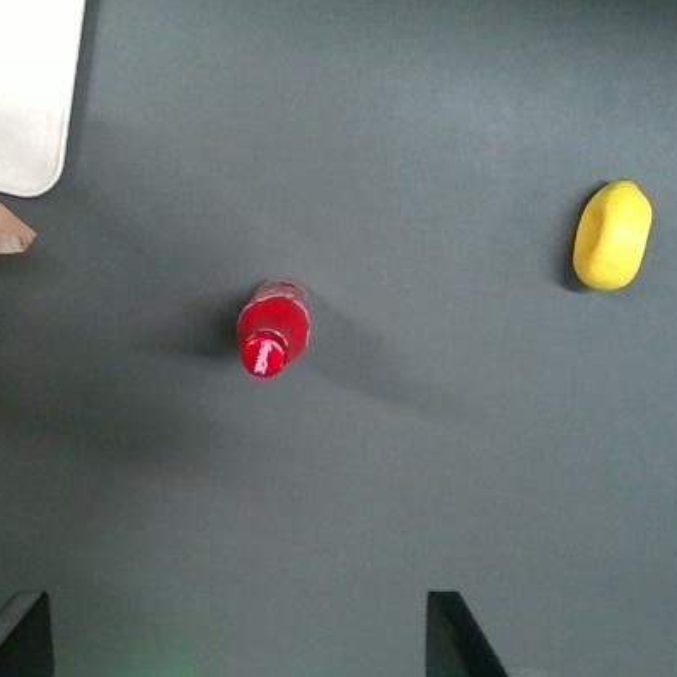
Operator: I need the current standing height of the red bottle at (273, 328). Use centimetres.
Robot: 19.1
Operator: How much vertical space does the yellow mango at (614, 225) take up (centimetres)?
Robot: 5.5
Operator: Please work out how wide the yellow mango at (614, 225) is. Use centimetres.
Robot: 5.3
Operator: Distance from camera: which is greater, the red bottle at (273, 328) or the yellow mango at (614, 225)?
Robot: yellow mango
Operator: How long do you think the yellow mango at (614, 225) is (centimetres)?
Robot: 8.5
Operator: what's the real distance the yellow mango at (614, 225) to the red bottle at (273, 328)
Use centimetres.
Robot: 28.3
